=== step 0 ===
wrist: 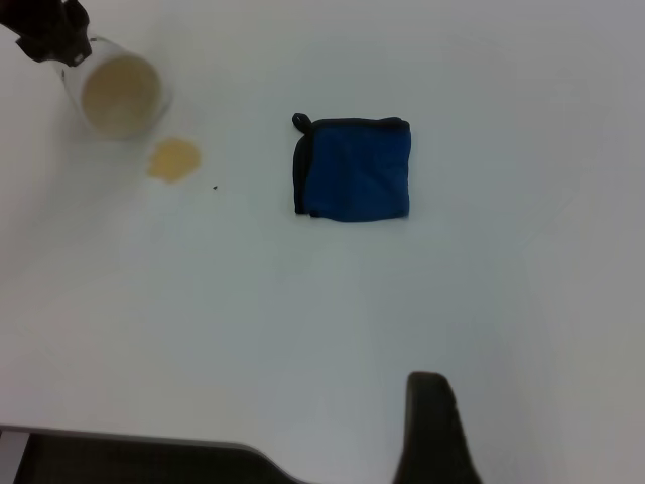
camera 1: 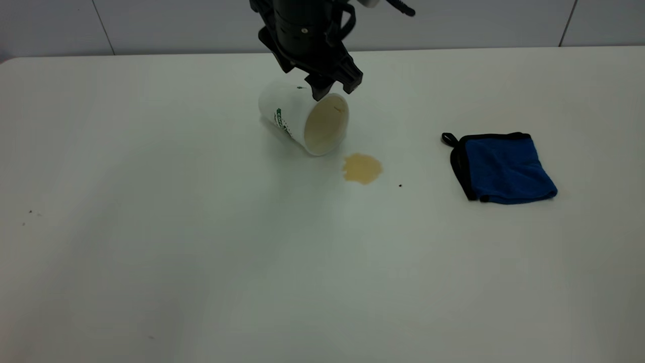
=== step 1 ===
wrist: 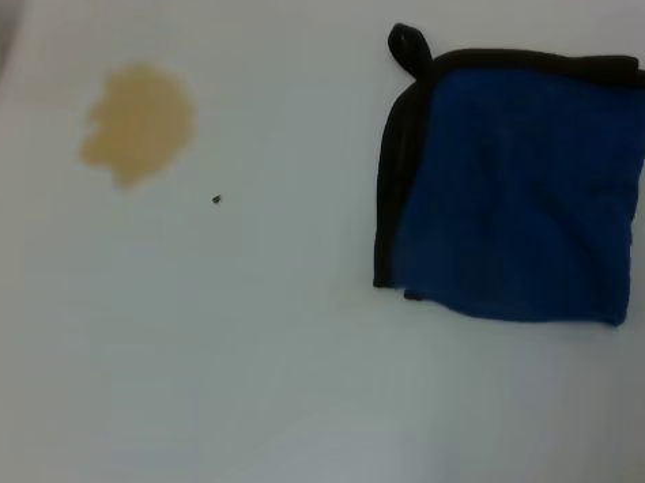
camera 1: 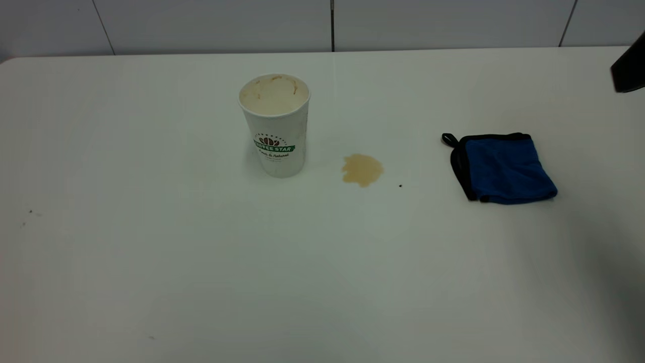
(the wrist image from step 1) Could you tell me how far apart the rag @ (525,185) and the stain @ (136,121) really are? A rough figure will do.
0.19m

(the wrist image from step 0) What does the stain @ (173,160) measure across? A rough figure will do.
0.05m

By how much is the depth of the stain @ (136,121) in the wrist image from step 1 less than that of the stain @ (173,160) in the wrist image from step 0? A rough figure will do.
0.20m

